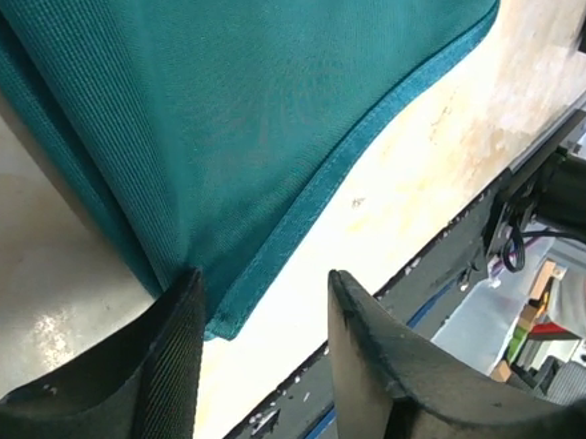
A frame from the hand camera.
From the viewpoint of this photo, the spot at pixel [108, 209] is 116 millimetres away.
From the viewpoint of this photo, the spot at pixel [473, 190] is 374 millimetres away.
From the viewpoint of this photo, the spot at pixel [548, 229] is 538 millimetres away.
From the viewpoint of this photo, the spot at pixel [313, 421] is 309 millimetres away.
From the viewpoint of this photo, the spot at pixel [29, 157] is 101 millimetres away.
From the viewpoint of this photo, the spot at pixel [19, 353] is 120 millimetres away.
